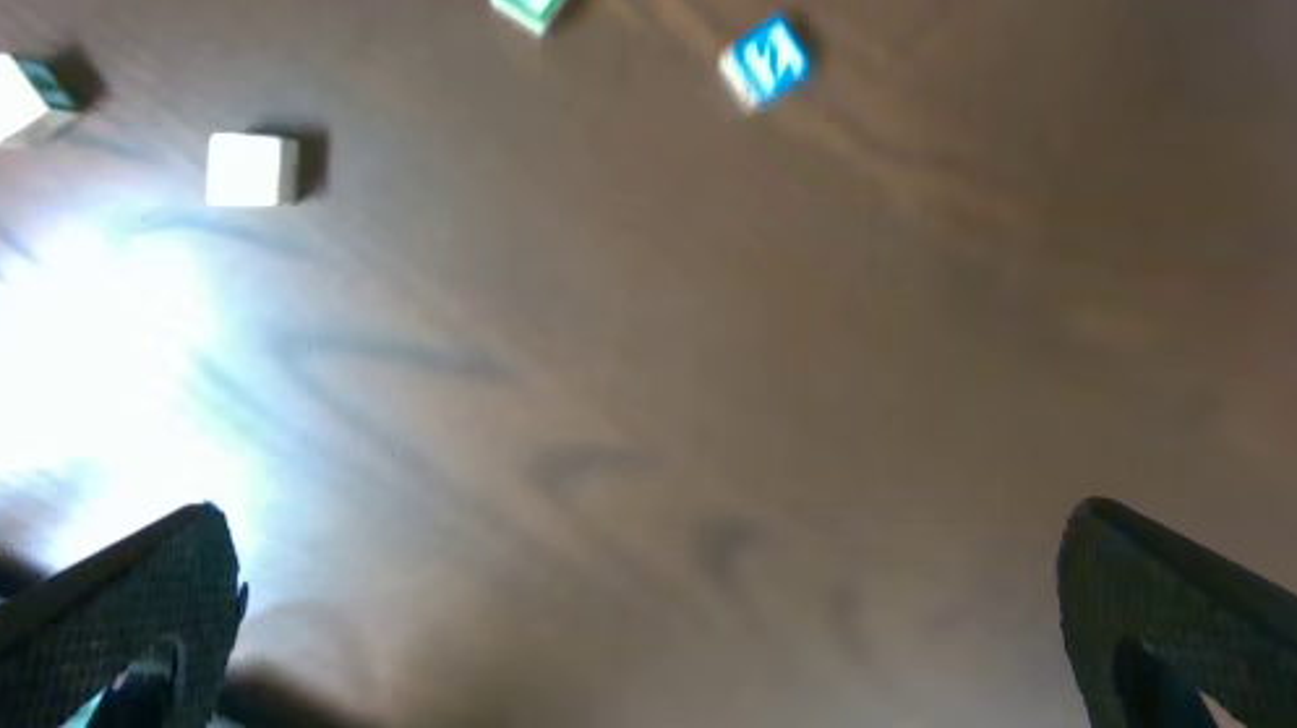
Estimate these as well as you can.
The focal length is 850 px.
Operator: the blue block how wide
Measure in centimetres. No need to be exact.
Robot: Roughly 4 centimetres.
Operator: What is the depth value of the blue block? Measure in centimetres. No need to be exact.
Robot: I'd estimate 40 centimetres.
